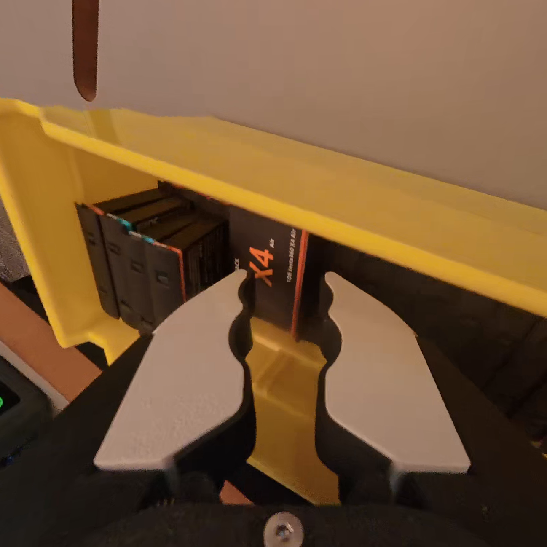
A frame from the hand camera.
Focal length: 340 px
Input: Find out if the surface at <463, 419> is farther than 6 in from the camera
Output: no
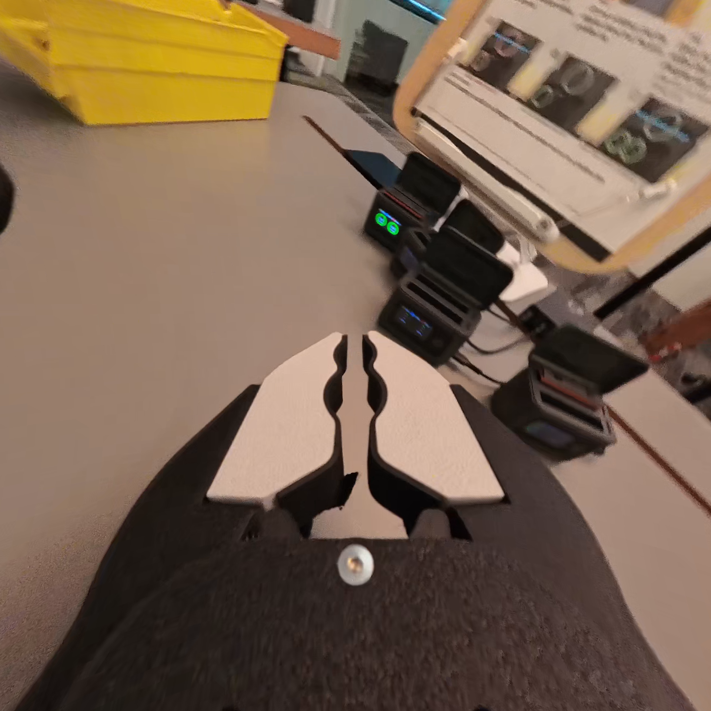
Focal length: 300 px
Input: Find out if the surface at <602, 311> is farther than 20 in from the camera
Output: yes
